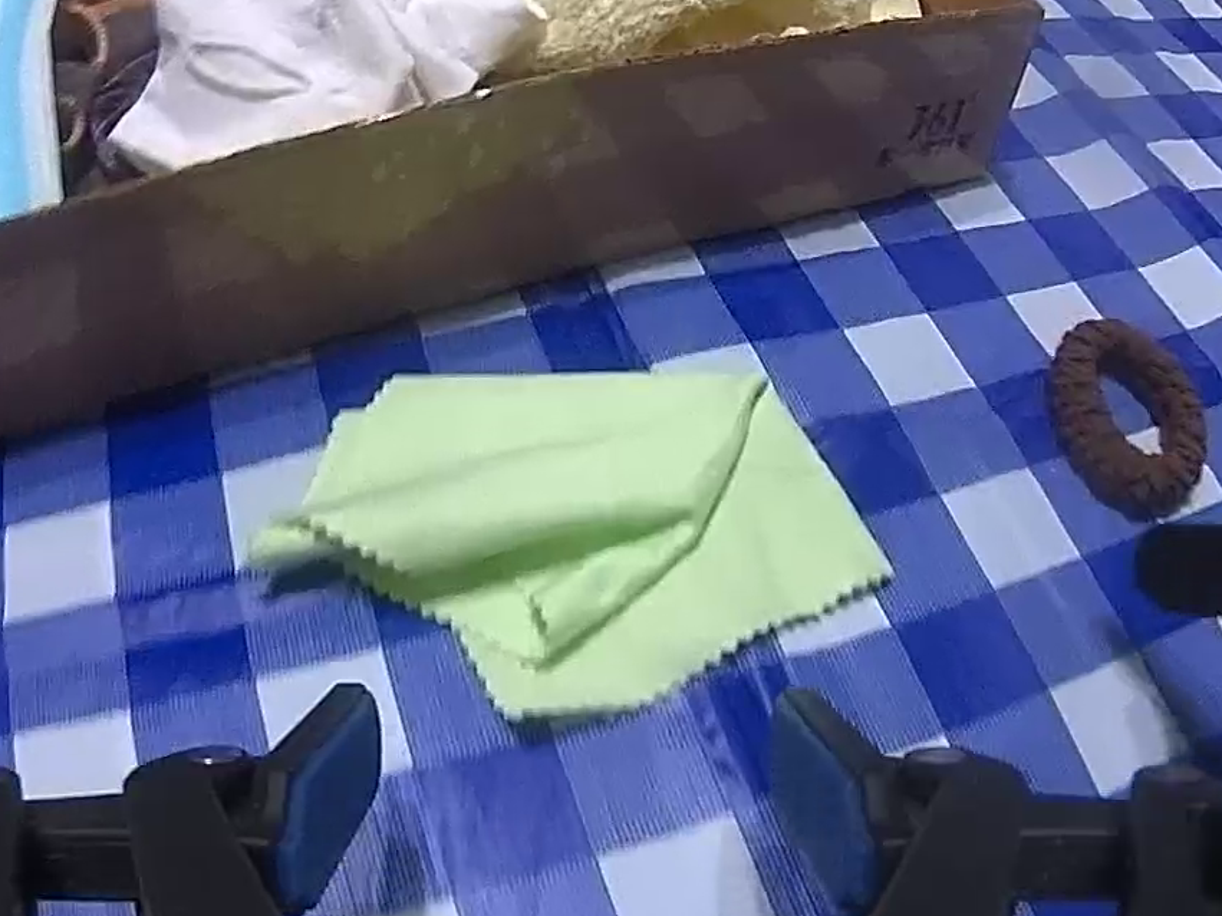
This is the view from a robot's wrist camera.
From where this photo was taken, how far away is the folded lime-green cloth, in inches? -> 8.6
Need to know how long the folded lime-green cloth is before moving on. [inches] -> 5.3
